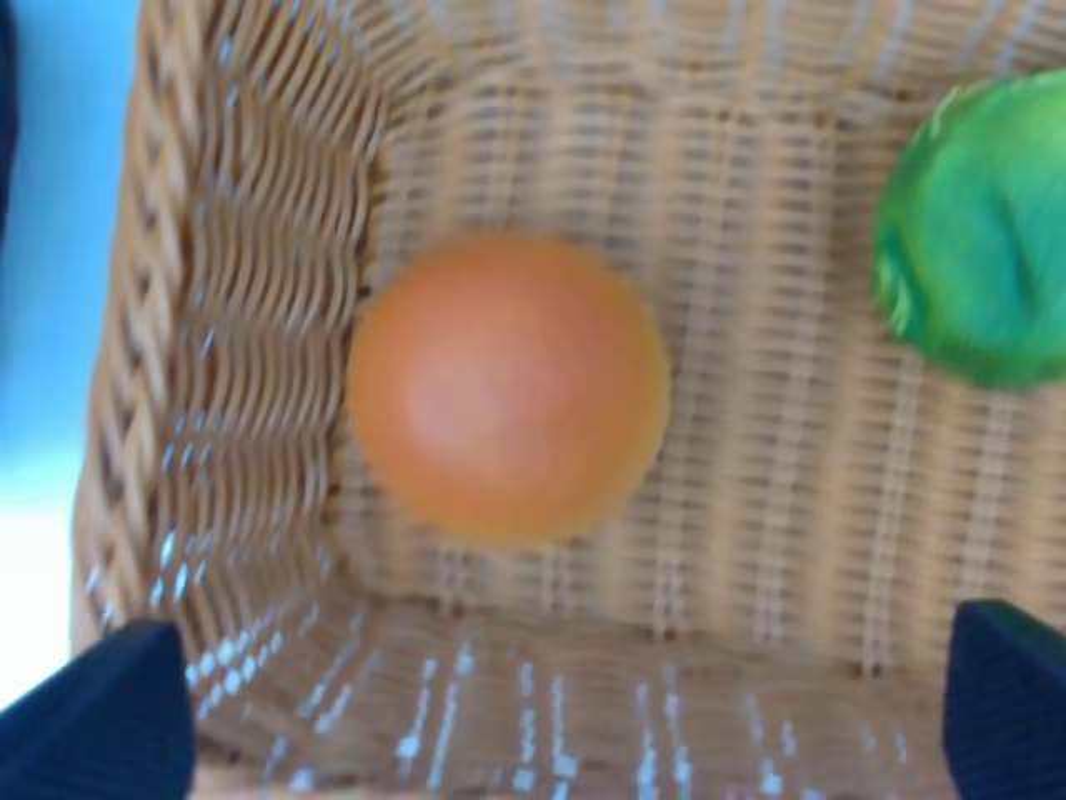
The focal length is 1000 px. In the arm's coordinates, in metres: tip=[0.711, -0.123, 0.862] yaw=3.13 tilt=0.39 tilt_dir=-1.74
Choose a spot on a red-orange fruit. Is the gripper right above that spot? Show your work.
Red-orange fruit: pixel (508, 387)
Spot straight below the gripper: (529, 562)
Offset right in the image ≈ -0.004 m
Offset up in the image ≈ 0.034 m
Image right, in the arm's axes = (cos(yaw), sin(yaw)) = (cos(3.13), sin(3.13)) = (-1.000, 0.012)
Image up, in the arm's axes = (-sin(yaw), cos(yaw)) = (-0.012, -1.000)
Move = offset right · image right + offset up · image up = -0.004 · (-1.000, 0.012) + 0.034 · (-0.012, -1.000) = (0.004, -0.034) m
Target = tip + move = (0.711, -0.123) + (0.004, -0.034) = (0.715, -0.157) m
Length of the move = √(0.004² + (-0.034)²) = 0.034 m
Lined up (within 0.02 m)? 0.034 ≥ 0.02, so no
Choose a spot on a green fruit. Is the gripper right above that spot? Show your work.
Green fruit: pixel (980, 234)
Spot straight below the gripper: (529, 562)
Offset right in the image ≈ 0.082 m
Offset up in the image ≈ 0.061 m
Image right, in the arm's axes = (cos(yaw), sin(yaw)) = (cos(3.13), sin(3.13)) = (-1.000, 0.012)
Image up, in the arm's axes = (-sin(yaw), cos(yaw)) = (-0.012, -1.000)
Move = offset right · image right + offset up · image up = 0.082 · (-1.000, 0.012) + 0.061 · (-0.012, -1.000) = (-0.083, -0.060) m
Target = tip + move = (0.711, -0.123) + (-0.083, -0.060) = (0.628, -0.183) m
Length of the move = √((-0.083)² + (-0.060)²) = 0.102 m
Lined up (within 0.02 m)? 0.102 ≥ 0.02, so no
